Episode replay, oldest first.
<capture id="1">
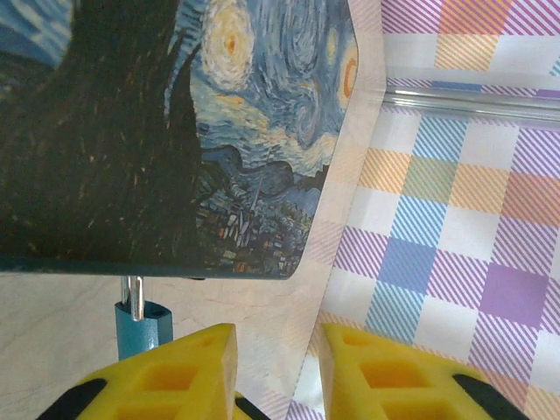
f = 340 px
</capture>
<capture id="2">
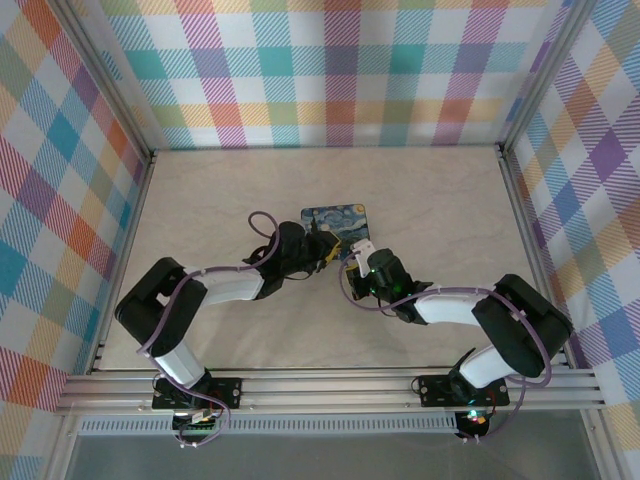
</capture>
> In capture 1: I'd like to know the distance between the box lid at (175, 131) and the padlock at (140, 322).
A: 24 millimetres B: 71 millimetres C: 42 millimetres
B
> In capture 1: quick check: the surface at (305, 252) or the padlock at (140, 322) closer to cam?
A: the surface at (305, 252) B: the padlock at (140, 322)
B
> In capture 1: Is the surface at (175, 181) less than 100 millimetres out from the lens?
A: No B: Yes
B
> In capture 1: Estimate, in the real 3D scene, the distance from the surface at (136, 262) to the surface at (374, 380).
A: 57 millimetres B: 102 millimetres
A
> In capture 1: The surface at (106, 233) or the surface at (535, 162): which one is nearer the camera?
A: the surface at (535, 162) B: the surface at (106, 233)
B
